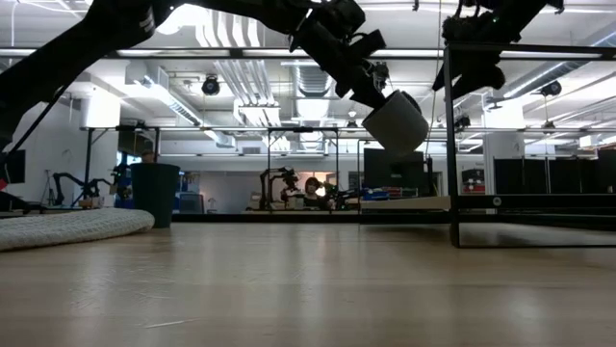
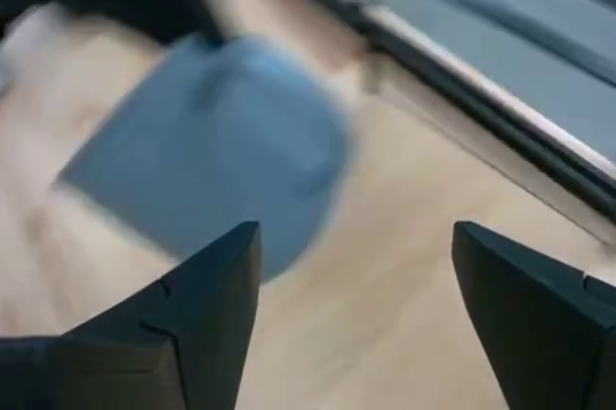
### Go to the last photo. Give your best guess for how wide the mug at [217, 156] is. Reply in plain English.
It measures about 8.3 centimeters.

